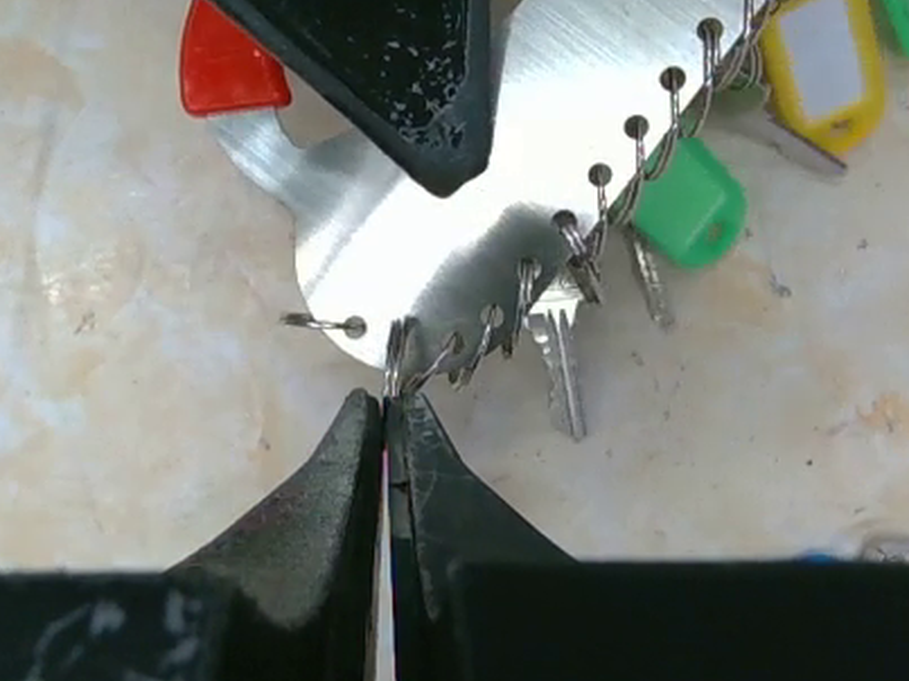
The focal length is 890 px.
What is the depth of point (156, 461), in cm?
19.4
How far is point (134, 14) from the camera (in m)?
0.194
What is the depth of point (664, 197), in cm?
18.0
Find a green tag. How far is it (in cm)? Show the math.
Position in the image: (693, 204)
Endpoints: (661, 249), (725, 169)
Span in the image = sqrt((725 - 661)^2 + (249 - 169)^2) = 102 px
Physical span ≈ 2.0 cm
Distance = focal length * physical span / span in the image = 890 * 2.0 / 102 = 17.5 cm
